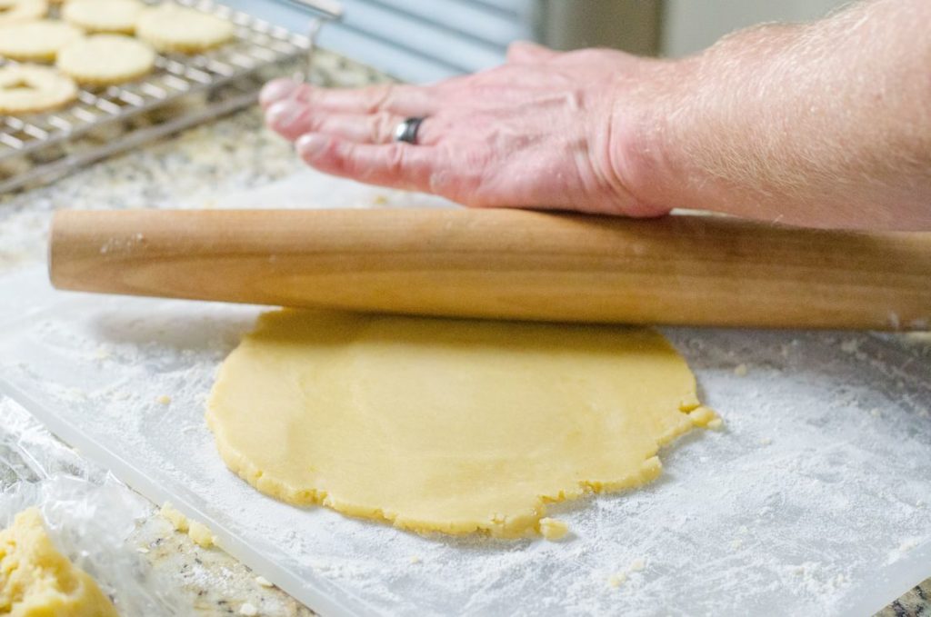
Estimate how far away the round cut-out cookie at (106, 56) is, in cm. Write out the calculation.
Opposite edges: (55, 60), (155, 60)
True size ≈ 5.0 cm
Size in pixels = 155 - 55 = 100 px
Focal length ≈ 2380 px
Depth = focal length × true size / size in pixels = 2380 × 5.0 / 100 = 119.0 cm
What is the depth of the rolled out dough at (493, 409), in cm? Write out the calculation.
Opposite edges: (208, 393), (714, 422)
True size ≈ 20.3 cm
Size in pixels = √((714 - 208)² + (422 - 393)²) = 507 px
Depth = focal length × true size / size in pixels = 2380 × 20.3 / 507 = 95.3 cm
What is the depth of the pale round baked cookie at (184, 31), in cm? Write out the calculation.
Opposite edges: (137, 19), (234, 38)
True size ≈ 5.0 cm
Size in pixels = √((234 - 137)² + (38 - 19)²) = 99 px
Depth = focal length × true size / size in pixels = 2380 × 5.0 / 99 = 120.2 cm
